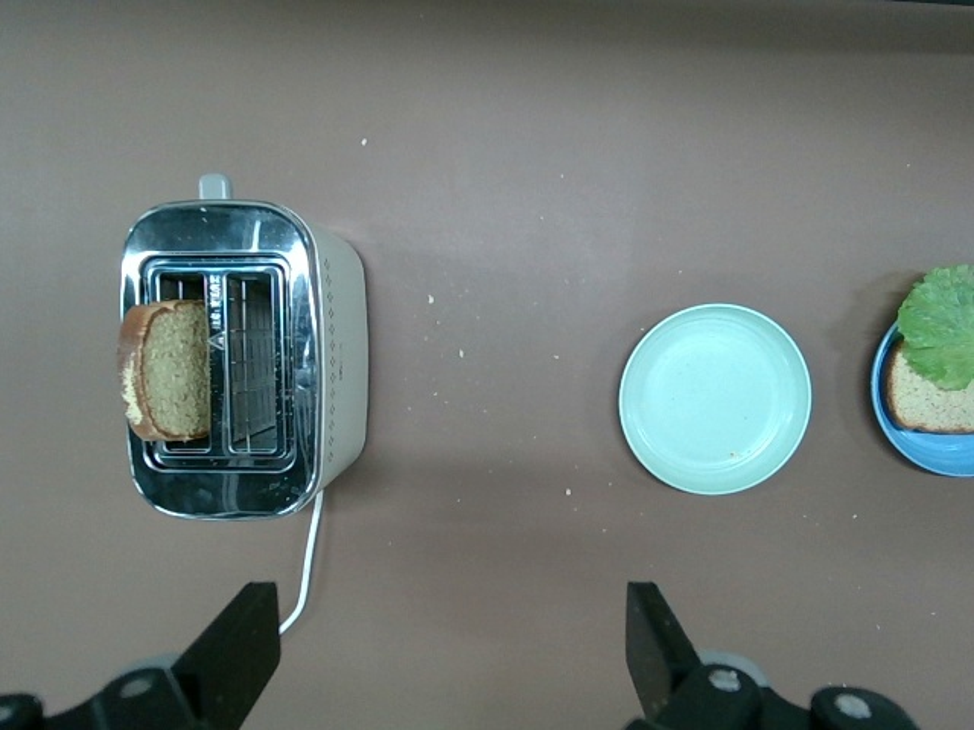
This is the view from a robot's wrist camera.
> The toaster right or left of gripper?
left
> In the camera frame, which vertical direction should the end effector take to move toward the toaster: up or down?
up
> Moving 10 cm along the pointing direction, do the gripper's fingertips overshoot the toaster?
no
> gripper close to the slice: should it move right or left to back off?
right
